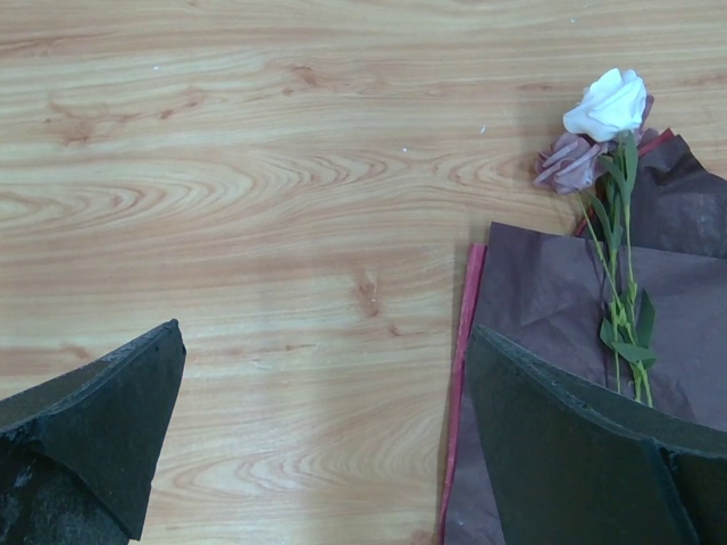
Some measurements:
Work out how far the surface at (x=282, y=148) is from the surface at (x=619, y=63).
Answer: 0.282 m
Work out how far the surface at (x=588, y=44) is from the surface at (x=426, y=427).
Answer: 0.332 m
Work out how far the surface at (x=386, y=480) is from the surface at (x=452, y=44).
Answer: 0.338 m
Determine whether the surface at (x=386, y=480) is positioned farther from the camera than the surface at (x=452, y=44). (Y/N)
Answer: N
